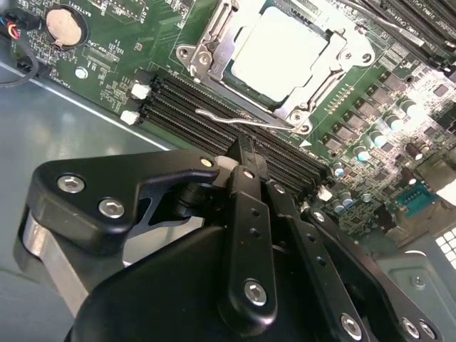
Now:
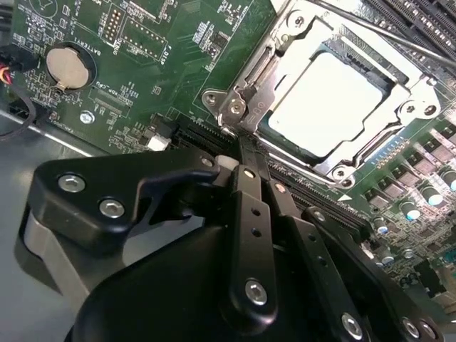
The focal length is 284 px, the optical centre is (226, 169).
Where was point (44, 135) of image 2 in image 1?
[45, 88]
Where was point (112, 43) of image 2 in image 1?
[99, 6]
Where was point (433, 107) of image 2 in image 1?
[369, 55]
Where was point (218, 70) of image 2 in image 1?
[188, 27]
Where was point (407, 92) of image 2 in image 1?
[344, 41]
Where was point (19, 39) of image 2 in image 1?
[23, 4]
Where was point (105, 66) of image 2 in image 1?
[95, 26]
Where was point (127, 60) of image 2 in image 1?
[112, 20]
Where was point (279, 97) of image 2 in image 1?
[238, 48]
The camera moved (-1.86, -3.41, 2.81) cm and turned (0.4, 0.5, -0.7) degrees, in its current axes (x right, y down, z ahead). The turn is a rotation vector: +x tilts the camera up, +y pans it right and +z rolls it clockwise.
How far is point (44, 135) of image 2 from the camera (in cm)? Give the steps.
Match in image 1: (45, 88)
Lens distortion: small
Corrected for the turn = (45, 88) rotated by (-0.4, -0.5, 0.7) degrees = (43, 87)
Disparity in y = 87 - 135 = -48 px
Pixels from centre = 87 - 169 = -82 px
Depth = (focal length * move down - pixels from centre * move ahead) / disparity = (284 * (-3.41) - (-82) * 2.81) / (-48) = (-968.44 - (-230.42)) / (-48) = -738.02 / (-48) = 15.4 cm
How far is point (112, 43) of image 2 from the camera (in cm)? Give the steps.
Match in image 1: (99, 6)
Lens distortion: small
Corrected for the turn = (99, 6) rotated by (-0.4, -0.5, 0.7) degrees = (99, 6)
Disparity in y = 6 - 43 = -37 px
Pixels from centre = 6 - 169 = -163 px
Depth = (focal length * move down - pixels from centre * move ahead) / disparity = (284 * (-3.41) - (-163) * 2.81) / (-37) = (-968.44 - (-458.03)) / (-37) = -510.41 / (-37) = 13.8 cm
